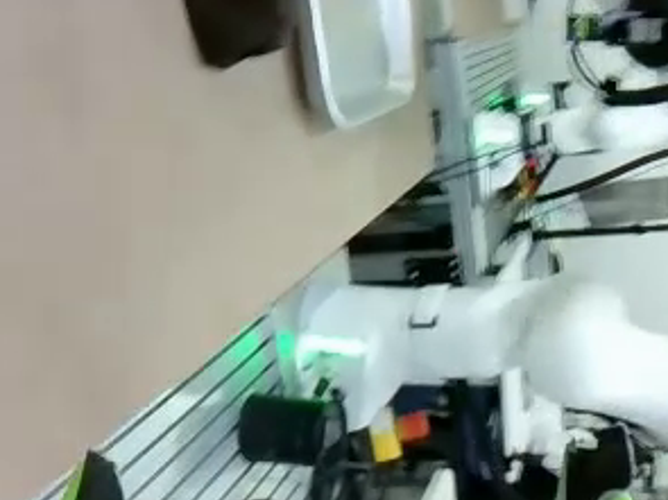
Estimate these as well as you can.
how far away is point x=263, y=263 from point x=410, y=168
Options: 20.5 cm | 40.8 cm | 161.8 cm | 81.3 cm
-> 40.8 cm
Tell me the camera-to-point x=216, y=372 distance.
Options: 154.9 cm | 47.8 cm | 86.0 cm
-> 86.0 cm
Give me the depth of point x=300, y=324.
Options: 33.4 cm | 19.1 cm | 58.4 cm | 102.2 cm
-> 102.2 cm
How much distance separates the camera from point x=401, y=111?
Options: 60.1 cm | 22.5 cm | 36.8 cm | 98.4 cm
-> 98.4 cm
